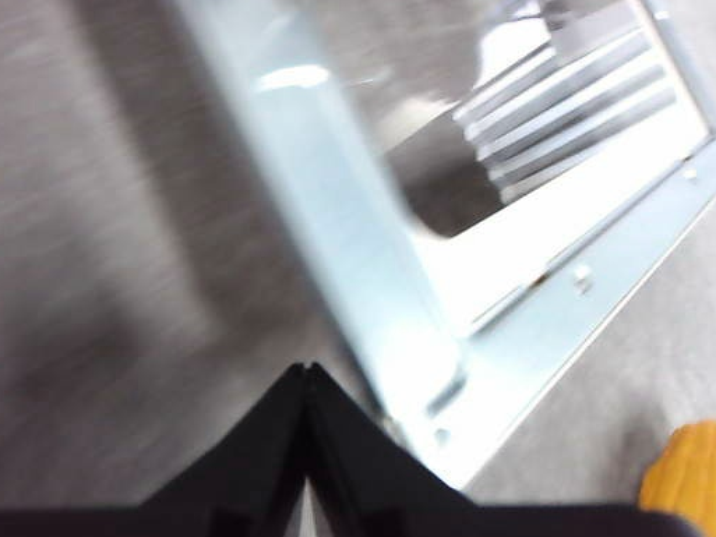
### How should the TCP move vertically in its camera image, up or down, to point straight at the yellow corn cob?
Down.

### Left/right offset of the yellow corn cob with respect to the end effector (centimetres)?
Right 13cm.

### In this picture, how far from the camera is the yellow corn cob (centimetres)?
22cm.

